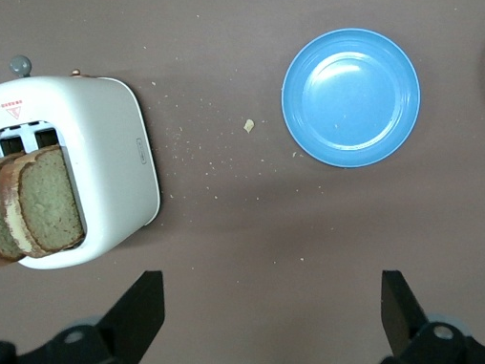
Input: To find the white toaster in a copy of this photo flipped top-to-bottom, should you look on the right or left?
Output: left
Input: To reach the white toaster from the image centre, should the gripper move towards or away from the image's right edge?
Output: away from
